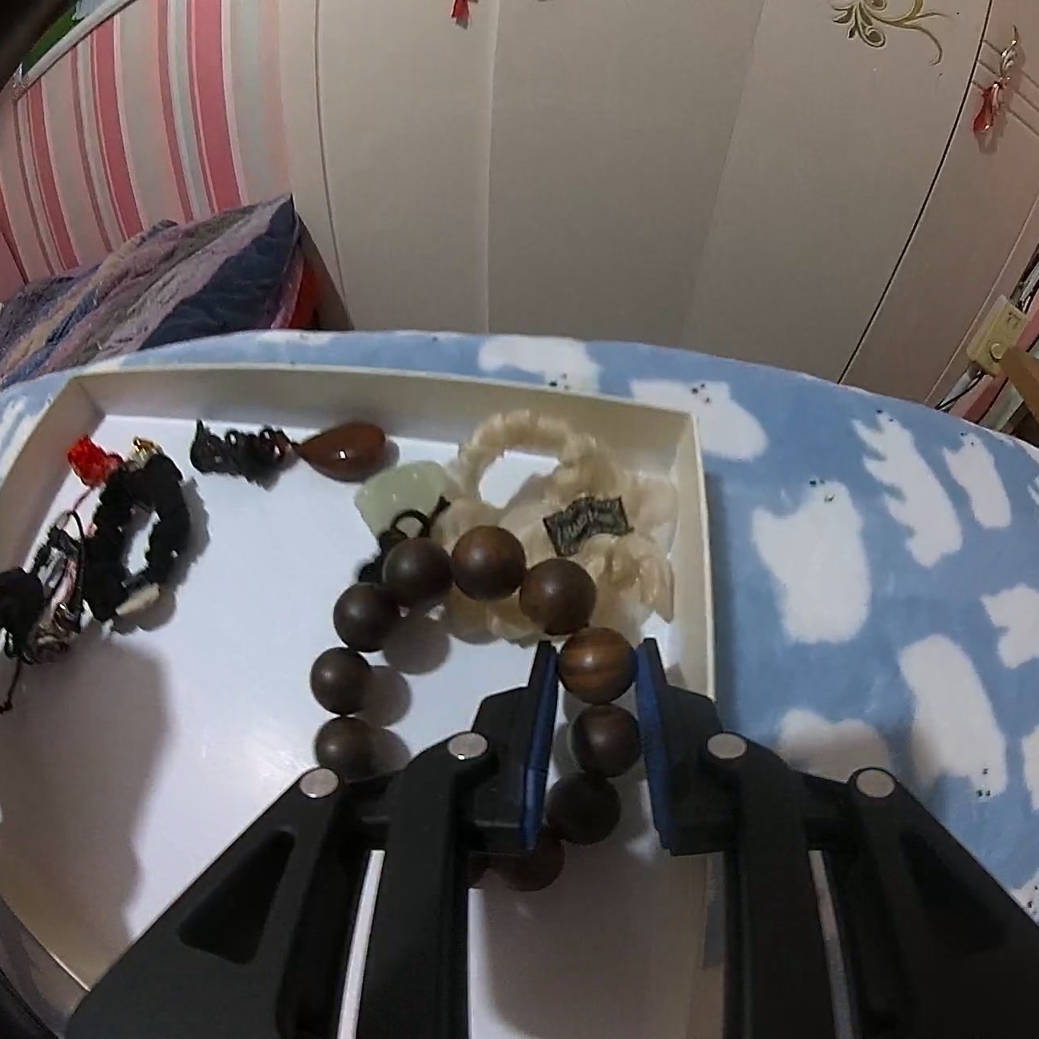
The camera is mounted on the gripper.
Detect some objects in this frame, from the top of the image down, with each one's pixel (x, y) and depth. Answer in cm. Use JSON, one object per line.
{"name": "brown teardrop pendant", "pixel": [350, 451], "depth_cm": 16.6}
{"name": "cream scrunchie", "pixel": [632, 573], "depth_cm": 14.8}

